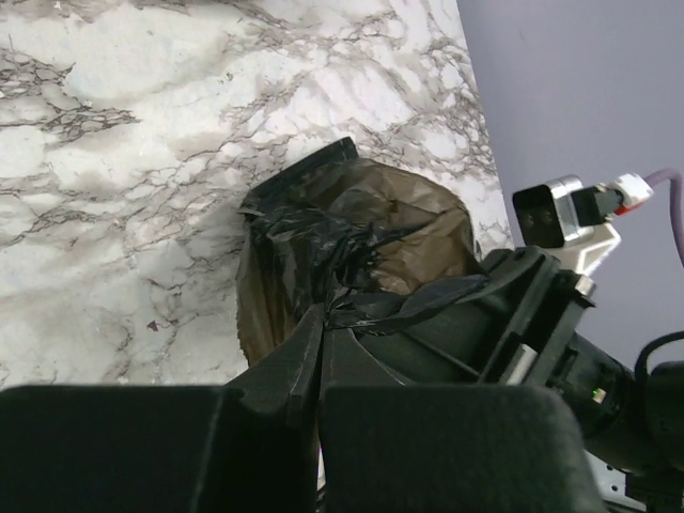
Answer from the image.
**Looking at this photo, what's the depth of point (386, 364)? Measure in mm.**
about 215 millimeters

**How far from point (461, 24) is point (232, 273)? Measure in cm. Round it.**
about 59 centimeters

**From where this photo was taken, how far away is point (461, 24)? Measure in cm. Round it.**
about 69 centimeters

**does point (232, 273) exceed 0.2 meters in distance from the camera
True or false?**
true

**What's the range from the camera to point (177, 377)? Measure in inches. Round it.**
about 14 inches

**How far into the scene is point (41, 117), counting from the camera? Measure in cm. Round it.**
about 30 centimeters

